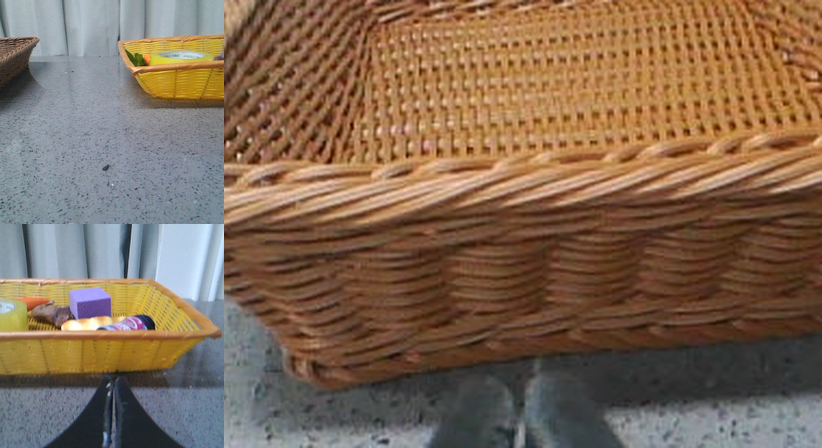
Input: Of the two, the point at column 757, row 50 and the brown wicker basket at column 638, row 224, which one is farther back?
A) the point at column 757, row 50
B) the brown wicker basket at column 638, row 224
Output: A
Input: Depth to the point at column 723, row 416, please.
A) 139 millimeters
B) 428 millimeters
C) 244 millimeters
D) 751 millimeters
Output: C
Input: I'd like to know the distance between the point at column 381, row 280 and the brown wicker basket at column 638, row 224.
A) 102 millimeters
B) 58 millimeters
Output: B
Input: What distance is the point at column 727, row 388 from the camera at?
A) 64 millimeters
B) 253 millimeters
C) 127 millimeters
Output: B
Input: How much distance separates the camera from the point at column 476, row 247?
A) 1745 millimeters
B) 228 millimeters
C) 450 millimeters
D) 886 millimeters
Output: B
